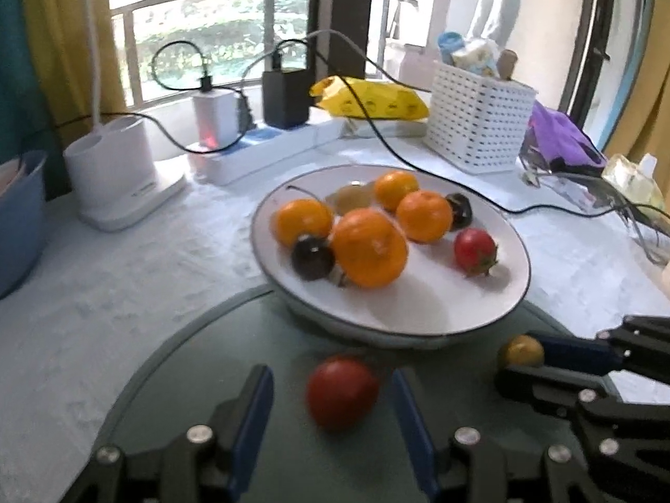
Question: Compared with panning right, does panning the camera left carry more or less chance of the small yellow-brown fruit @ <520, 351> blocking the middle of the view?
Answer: less

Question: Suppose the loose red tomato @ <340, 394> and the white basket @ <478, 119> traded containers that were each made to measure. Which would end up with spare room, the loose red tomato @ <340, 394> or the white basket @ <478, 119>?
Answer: the loose red tomato

